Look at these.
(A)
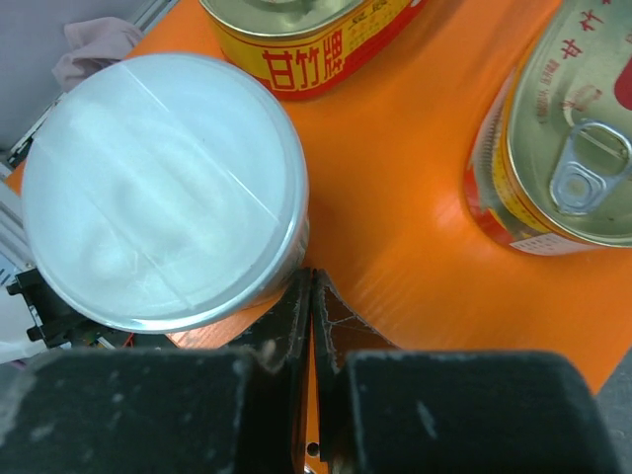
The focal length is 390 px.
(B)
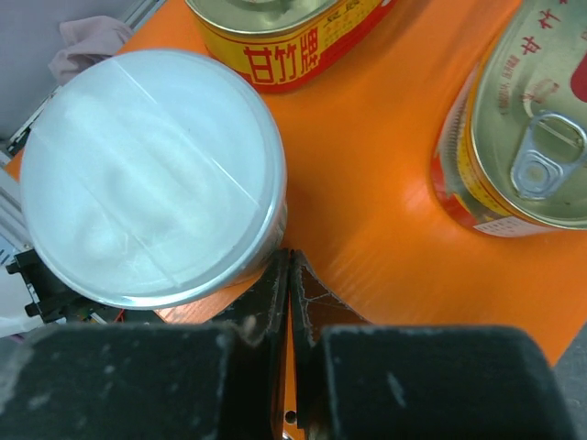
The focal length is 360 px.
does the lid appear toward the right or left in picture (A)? left
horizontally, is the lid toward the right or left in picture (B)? left
